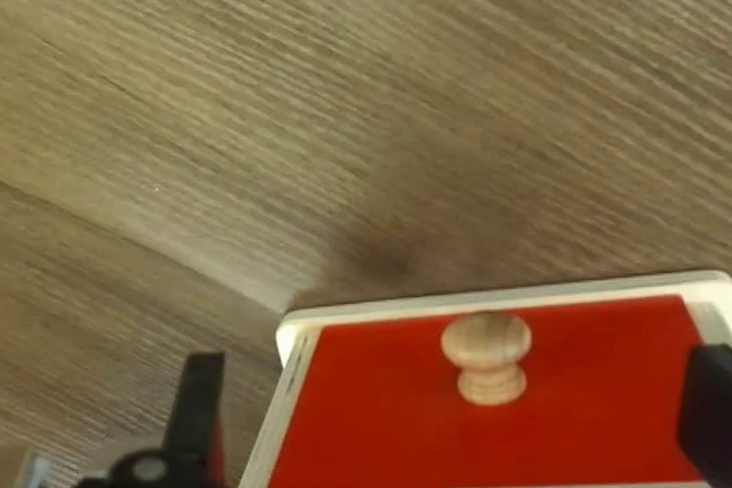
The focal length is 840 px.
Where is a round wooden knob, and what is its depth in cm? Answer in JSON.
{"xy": [485, 336], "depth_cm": 22.3}
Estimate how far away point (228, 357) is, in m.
0.32
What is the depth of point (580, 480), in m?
0.18
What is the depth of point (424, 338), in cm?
26.2
